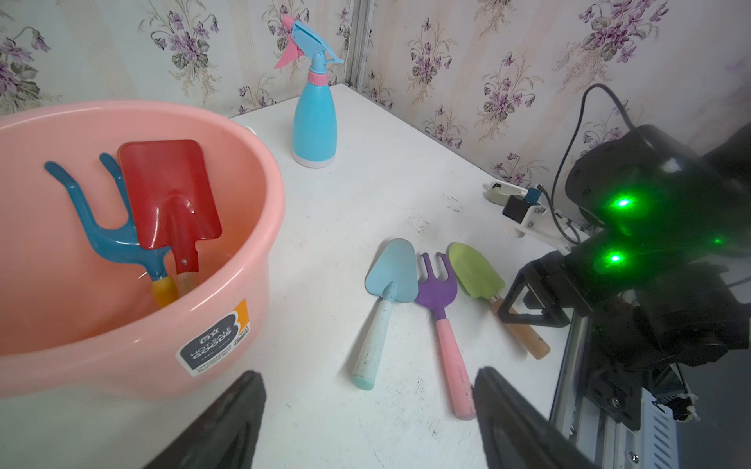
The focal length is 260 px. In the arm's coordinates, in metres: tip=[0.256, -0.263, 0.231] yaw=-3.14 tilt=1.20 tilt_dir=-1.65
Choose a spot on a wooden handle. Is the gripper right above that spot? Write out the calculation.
Wooden handle: at (538, 349)
Spot straight below the gripper: (327, 444)
Gap right in the image ≈ 0.255 m
Gap up in the image ≈ 0.092 m
Image right, in the arm's axes = (cos(yaw), sin(yaw)) = (cos(-3.14), sin(-3.14)) = (-1.000, -0.002)
Image up, in the arm's axes = (-sin(yaw), cos(yaw)) = (0.002, -1.000)
Move = gap right · image right + gap up · image up = 0.255 · (-1.000, -0.002) + 0.092 · (0.002, -1.000) = (-0.255, -0.093) m
Goal = tip + move = (0.256, -0.263) + (-0.255, -0.093) = (0.001, -0.356) m
Distance to move = √((-0.255)² + (-0.093)²) = 0.271 m
Lined up (within 0.02 m)? 0.271 ≥ 0.02, so no
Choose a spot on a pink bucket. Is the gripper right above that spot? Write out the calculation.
Pink bucket: at (76, 310)
Spot straight below the gripper: (327, 444)
Gap right in the image ≈ -0.232 m
Gap up in the image ≈ 0.080 m
Image right, in the arm's axes = (cos(yaw), sin(yaw)) = (cos(-3.14), sin(-3.14)) = (-1.000, -0.002)
Image up, in the arm's axes = (-sin(yaw), cos(yaw)) = (0.002, -1.000)
Move = gap right · image right + gap up · image up = -0.232 · (-1.000, -0.002) + 0.080 · (0.002, -1.000) = (0.232, -0.080) m
Goal = tip + move = (0.256, -0.263) + (0.232, -0.080) = (0.488, -0.343) m
Distance to move = √(0.232² + (-0.080)²) = 0.245 m
Lined up (within 0.02 m)? 0.245 ≥ 0.02, so no
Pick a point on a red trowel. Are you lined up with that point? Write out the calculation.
Red trowel: at (176, 217)
Spot straight below the gripper: (327, 444)
Gap right in the image ≈ -0.168 m
Gap up in the image ≈ 0.152 m
Image right, in the arm's axes = (cos(yaw), sin(yaw)) = (cos(-3.14), sin(-3.14)) = (-1.000, -0.002)
Image up, in the arm's axes = (-sin(yaw), cos(yaw)) = (0.002, -1.000)
Move = gap right · image right + gap up · image up = -0.168 · (-1.000, -0.002) + 0.152 · (0.002, -1.000) = (0.168, -0.152) m
Goal = tip + move = (0.256, -0.263) + (0.168, -0.152) = (0.424, -0.415) m
Distance to move = √(0.168² + (-0.152)²) = 0.227 m
Lined up (within 0.02 m)? 0.227 ≥ 0.02, so no
